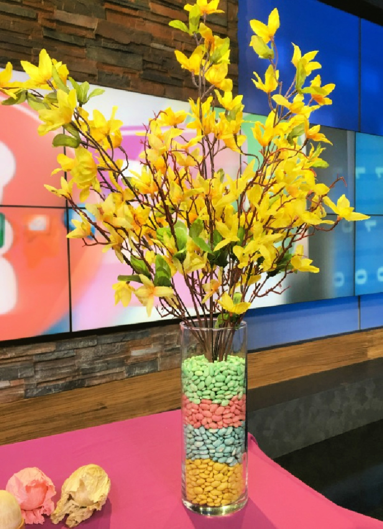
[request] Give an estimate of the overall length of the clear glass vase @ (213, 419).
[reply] 29.1 centimetres
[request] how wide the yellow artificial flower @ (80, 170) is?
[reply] 6.7 centimetres
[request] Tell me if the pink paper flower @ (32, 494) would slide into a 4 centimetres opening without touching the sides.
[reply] No
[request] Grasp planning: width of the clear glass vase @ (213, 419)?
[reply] 9.7 centimetres
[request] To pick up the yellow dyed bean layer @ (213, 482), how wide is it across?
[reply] 9.4 centimetres
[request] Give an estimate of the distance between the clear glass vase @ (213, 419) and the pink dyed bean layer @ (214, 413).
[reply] 0.9 centimetres
